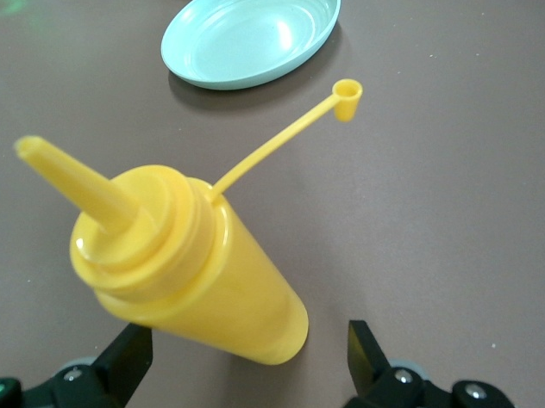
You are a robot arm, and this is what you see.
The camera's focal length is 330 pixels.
Prompt: Range to point (464, 135)?
Response: 24.7 cm

Prompt: Camera distance of point (201, 129)?
Response: 32.2 cm

Prompt: Point (275, 64) vs point (126, 260): is the first one nearer the camera?
Response: no

Prompt: What's the z-distance of point (414, 350) from the camera?
Response: 18.5 cm

Prompt: Which one's further back, point (175, 288) or point (295, 197)?
Response: point (295, 197)

